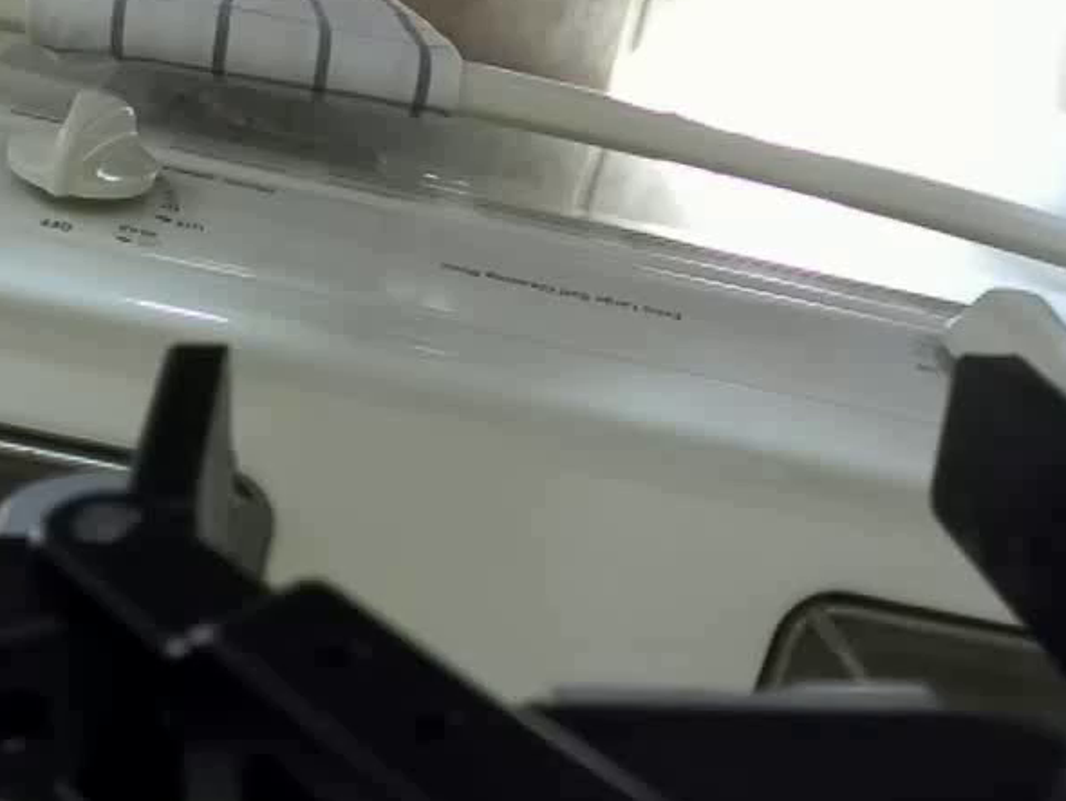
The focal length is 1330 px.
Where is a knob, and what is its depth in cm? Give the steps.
Position in the image: (84, 160)
Edges: (39, 191), (136, 127)
Apparent span = sqrt((136 - 39)**2 + (191 - 127)**2) = 116 px
Physical span ~ 4.1 cm
Depth = focal length * physical span / apparent span = 1330 * 4.1 / 116 = 47.0 cm
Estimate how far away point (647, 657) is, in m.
0.44
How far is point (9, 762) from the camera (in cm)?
11.4
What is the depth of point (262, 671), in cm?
8.9
